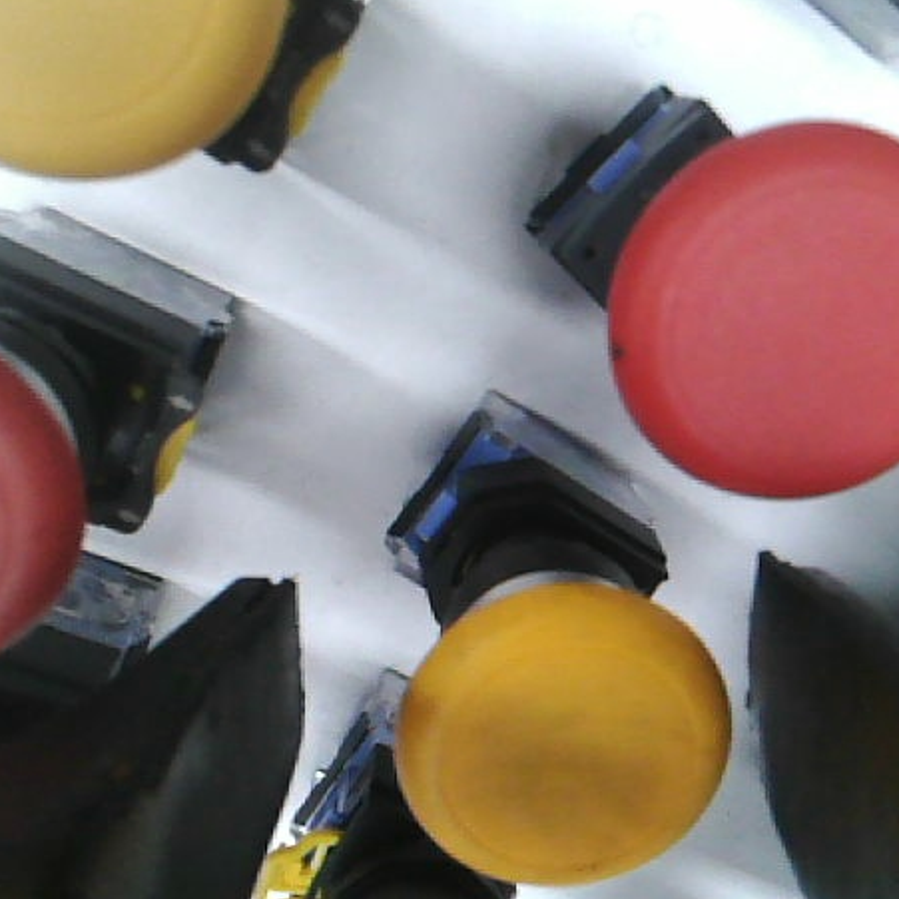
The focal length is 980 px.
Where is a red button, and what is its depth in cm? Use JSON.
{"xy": [804, 282], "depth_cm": 9.4}
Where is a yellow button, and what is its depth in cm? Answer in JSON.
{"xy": [565, 746], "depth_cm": 10.8}
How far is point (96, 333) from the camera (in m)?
0.128
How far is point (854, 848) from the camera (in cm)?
9.3
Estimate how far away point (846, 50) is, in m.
0.162
